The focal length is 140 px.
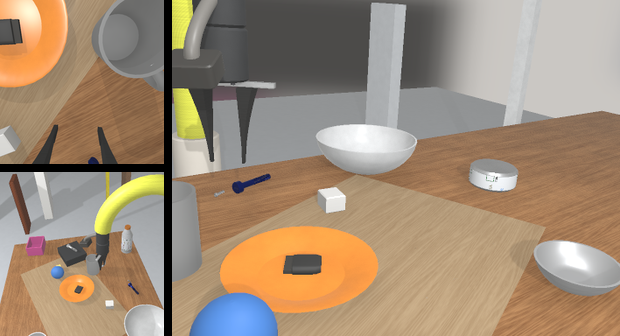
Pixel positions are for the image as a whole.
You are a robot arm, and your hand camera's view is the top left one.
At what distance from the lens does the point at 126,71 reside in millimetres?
129

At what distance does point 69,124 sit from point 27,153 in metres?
0.10

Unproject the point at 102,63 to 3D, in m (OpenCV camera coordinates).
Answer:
(0.029, -0.026, 0.208)

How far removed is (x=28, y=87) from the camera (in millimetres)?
218

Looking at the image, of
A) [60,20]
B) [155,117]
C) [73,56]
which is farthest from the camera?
[155,117]

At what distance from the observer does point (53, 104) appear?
226mm

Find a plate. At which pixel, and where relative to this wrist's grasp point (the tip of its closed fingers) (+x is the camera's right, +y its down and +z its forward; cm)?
(17,57), offset (-8.8, -7.4, 7.7)

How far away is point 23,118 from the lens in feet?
0.77

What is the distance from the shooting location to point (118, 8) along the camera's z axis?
0.477 ft

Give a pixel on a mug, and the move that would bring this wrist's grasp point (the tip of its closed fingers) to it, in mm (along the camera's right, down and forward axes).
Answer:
(141, 38), offset (79, -95, 61)

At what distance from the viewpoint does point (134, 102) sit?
0.738 ft

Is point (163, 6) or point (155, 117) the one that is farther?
point (155, 117)

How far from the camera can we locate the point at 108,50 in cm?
19.8

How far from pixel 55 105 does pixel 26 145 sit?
3.67 inches

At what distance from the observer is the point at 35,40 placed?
0.20 meters

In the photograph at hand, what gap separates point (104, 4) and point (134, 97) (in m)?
0.14

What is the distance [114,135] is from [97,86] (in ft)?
0.29

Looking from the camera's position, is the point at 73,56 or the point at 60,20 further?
the point at 73,56

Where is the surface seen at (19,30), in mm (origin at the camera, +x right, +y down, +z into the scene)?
(-81, -67, 184)

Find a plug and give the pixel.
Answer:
[4,31]

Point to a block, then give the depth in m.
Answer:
(4, 141), 0.216 m
